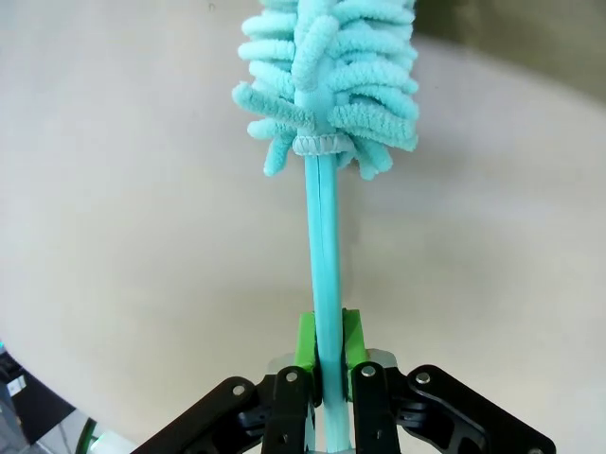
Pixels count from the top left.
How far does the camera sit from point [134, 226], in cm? 23.1cm
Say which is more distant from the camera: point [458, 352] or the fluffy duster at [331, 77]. point [458, 352]
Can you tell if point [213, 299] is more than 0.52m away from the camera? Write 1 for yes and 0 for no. 0
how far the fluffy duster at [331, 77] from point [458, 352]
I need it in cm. 18.3cm
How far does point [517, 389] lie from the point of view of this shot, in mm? 195mm
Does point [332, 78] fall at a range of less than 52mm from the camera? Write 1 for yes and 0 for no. 0
